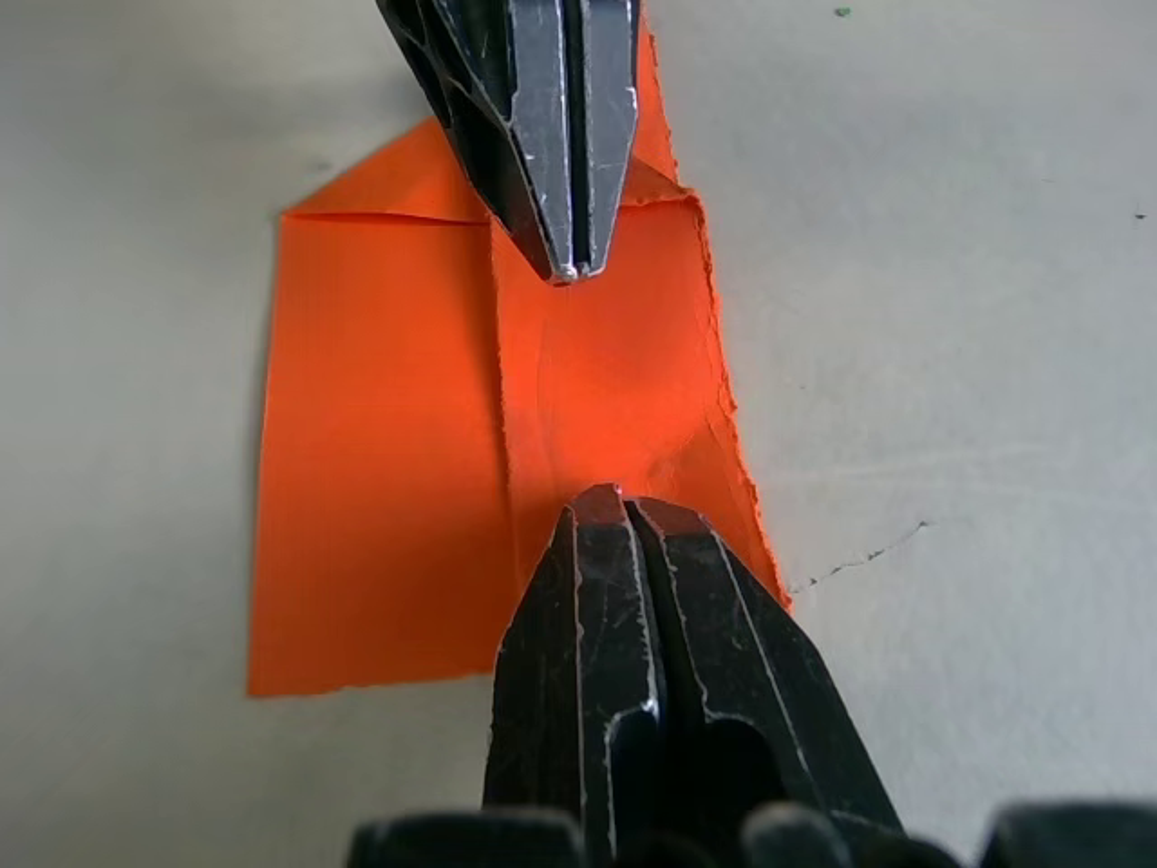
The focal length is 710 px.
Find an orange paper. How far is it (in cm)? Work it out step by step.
Location: (452, 393)
Opposite edges: (266, 419), (716, 322)
Apparent size = sqrt((716 - 266)**2 + (419 - 322)**2) = 460 px
True size ~ 7.4 cm
Depth = focal length * true size / apparent size = 710 * 7.4 / 460 = 11.4 cm
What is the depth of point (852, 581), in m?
0.11
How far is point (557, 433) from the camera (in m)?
0.11
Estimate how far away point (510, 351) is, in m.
0.12
